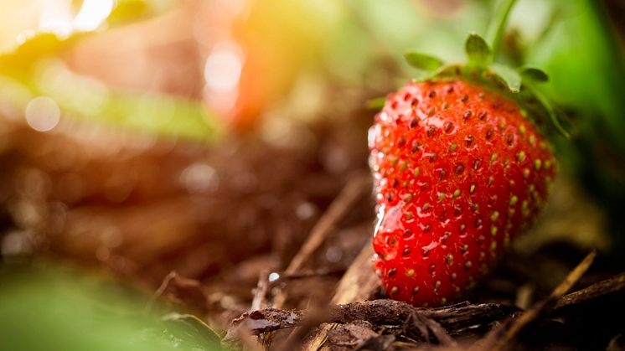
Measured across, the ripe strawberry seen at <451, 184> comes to 2.9 cm.
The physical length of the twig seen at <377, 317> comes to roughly 4.3 cm.
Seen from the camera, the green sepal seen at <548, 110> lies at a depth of 14.0 cm.
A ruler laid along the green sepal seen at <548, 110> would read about 1.1 cm.
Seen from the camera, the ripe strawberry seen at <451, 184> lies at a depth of 13.8 cm.
